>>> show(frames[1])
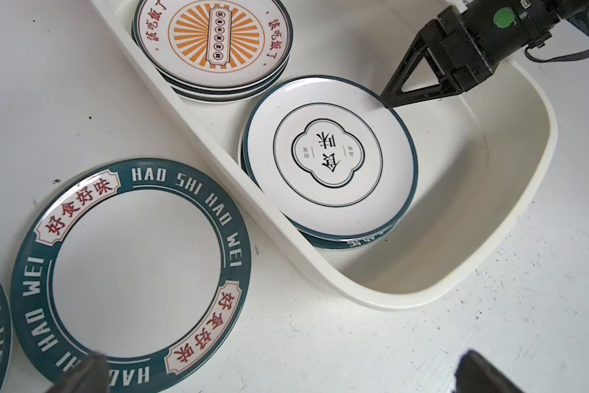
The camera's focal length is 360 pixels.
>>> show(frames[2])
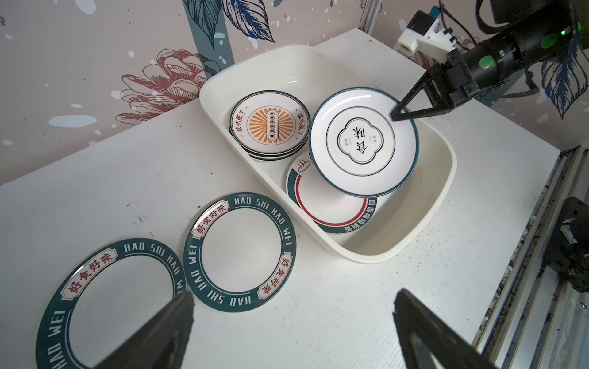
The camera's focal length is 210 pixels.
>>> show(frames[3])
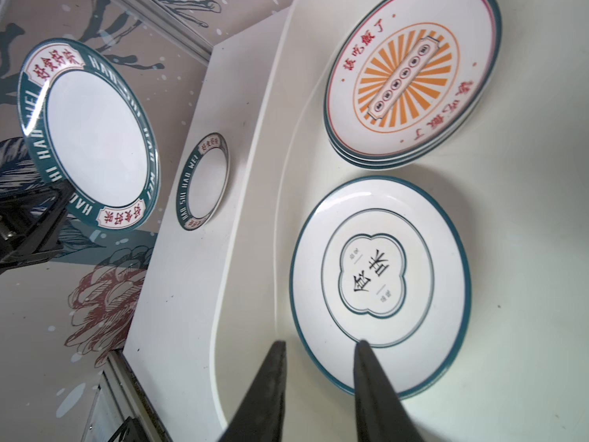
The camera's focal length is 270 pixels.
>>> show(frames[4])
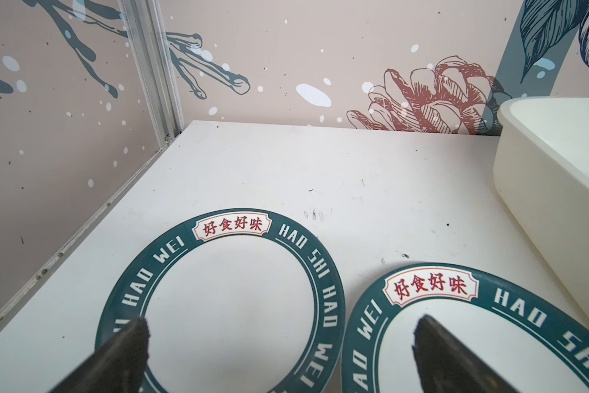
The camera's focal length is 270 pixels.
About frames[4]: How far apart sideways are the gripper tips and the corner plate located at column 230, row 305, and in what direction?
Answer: 3.7 cm to the left
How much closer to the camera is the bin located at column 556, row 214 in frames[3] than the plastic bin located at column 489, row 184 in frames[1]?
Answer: 19.4 cm
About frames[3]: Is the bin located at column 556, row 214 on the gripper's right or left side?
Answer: Right
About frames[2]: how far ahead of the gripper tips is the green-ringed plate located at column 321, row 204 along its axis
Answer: 27.2 cm
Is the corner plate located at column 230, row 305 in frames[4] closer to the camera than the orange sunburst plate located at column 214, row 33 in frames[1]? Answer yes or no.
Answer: Yes
